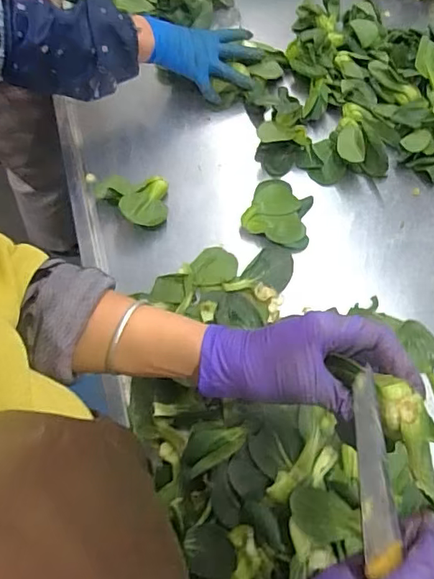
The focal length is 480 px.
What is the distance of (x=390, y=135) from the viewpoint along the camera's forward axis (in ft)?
2.285

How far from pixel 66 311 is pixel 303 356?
18.1 cm

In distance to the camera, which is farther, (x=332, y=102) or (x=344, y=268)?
(x=332, y=102)

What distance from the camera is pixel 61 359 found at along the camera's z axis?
39.2 cm

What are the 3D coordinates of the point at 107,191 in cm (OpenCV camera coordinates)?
(-14.0, -14.3, 66.5)

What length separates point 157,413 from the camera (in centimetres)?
56.3

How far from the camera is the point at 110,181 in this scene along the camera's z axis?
26.71 inches

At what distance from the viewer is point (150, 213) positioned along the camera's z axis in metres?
0.666

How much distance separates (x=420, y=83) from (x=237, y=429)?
23.67 inches

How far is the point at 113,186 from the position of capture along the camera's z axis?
67.1 centimetres

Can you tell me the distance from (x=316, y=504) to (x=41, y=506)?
0.328m

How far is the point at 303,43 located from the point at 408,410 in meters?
0.641

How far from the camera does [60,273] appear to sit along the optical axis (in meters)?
0.409

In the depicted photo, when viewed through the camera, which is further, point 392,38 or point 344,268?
point 392,38

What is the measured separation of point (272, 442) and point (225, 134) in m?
0.460

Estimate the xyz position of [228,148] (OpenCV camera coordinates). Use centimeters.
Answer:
(2.4, -22.9, 73.5)

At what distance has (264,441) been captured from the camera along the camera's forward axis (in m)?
0.541

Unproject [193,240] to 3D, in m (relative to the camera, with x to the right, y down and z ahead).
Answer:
(-0.025, -0.078, 0.672)

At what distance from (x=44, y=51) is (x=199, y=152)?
249 mm

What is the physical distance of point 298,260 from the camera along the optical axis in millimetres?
659

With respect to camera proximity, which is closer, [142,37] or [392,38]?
[142,37]
